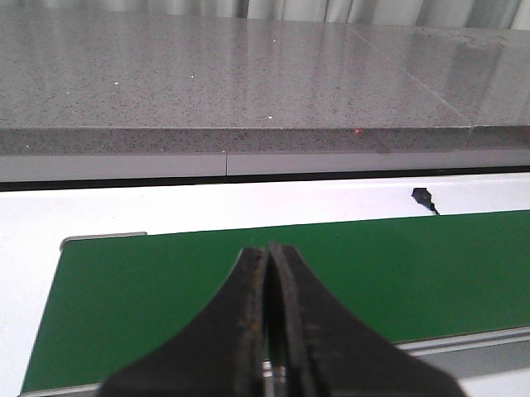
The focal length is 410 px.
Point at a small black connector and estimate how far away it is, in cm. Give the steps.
Location: (422, 196)
Edge pixels: (414, 187), (436, 210)
Span in the image = sqrt((436 - 414)**2 + (210 - 187)**2) = 32 px
Actual span ~ 4.9 cm
Distance from the camera = focal length * actual span / span in the image = 410 * 4.9 / 32 = 62.8 cm
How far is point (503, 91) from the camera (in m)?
0.774
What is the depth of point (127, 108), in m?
0.584
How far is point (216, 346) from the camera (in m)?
0.064
